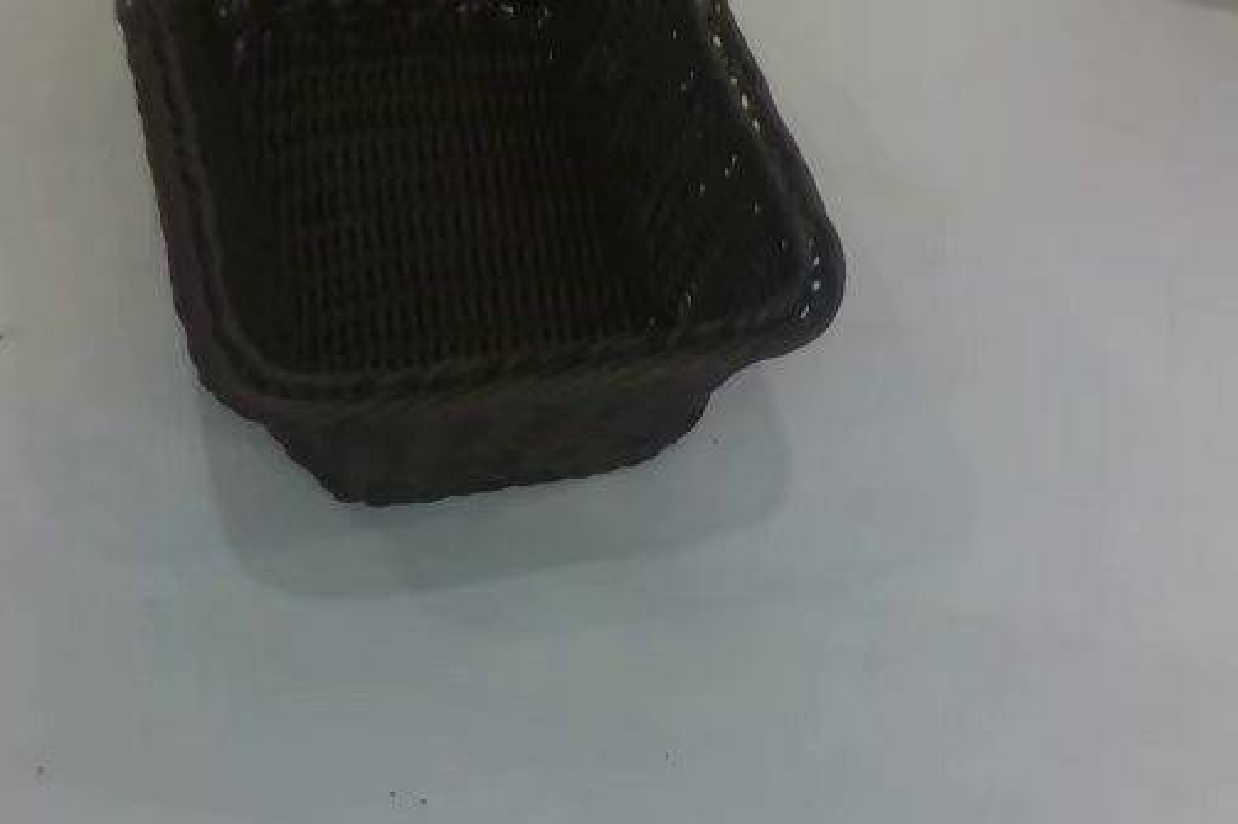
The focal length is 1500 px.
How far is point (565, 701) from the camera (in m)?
0.475
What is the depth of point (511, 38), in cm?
62.3
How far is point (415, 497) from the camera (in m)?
0.502
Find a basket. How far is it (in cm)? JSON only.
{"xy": [477, 247], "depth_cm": 56.4}
